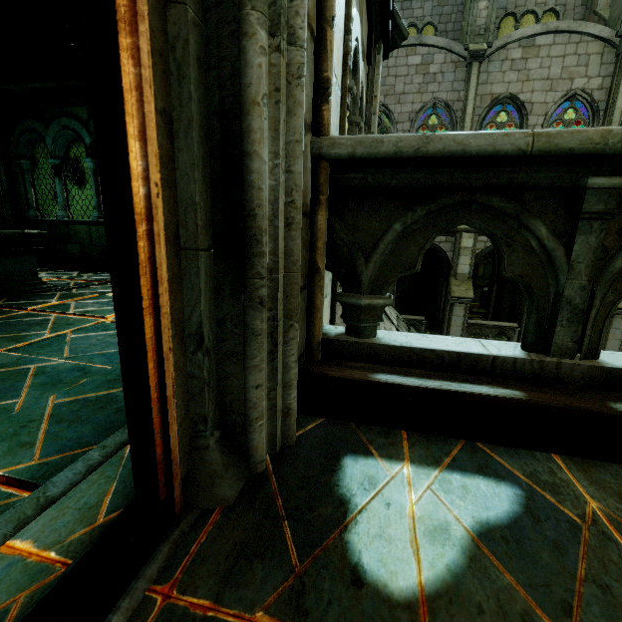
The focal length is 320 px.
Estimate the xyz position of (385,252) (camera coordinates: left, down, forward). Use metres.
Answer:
(-0.37, -0.29, 1.58)

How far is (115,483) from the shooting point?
1.09m

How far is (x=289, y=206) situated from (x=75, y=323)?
3.47 meters

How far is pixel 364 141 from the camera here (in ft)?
4.46

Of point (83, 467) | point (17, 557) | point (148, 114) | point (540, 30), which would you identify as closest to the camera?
point (148, 114)

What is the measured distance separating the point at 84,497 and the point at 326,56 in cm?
189

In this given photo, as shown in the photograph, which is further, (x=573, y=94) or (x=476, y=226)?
(x=573, y=94)

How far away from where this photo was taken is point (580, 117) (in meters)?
14.8

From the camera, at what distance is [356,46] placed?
3.42 meters

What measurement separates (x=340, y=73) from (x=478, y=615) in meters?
2.27

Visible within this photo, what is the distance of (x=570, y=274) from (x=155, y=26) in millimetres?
1713

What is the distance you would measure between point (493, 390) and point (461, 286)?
13790mm

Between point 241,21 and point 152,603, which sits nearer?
point 152,603

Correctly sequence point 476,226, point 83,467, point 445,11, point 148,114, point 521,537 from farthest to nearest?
point 445,11 → point 476,226 → point 83,467 → point 521,537 → point 148,114

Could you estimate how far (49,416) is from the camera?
1693 mm

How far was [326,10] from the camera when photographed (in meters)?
1.31

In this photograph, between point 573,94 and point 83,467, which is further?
point 573,94

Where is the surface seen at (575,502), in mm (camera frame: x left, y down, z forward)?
(-900, 653, 1089)

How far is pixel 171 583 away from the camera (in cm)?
79

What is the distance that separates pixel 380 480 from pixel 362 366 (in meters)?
0.56

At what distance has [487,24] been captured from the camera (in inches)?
570

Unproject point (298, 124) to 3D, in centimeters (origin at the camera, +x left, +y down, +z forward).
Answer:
(4, -62, 106)

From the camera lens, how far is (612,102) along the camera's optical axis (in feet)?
46.1
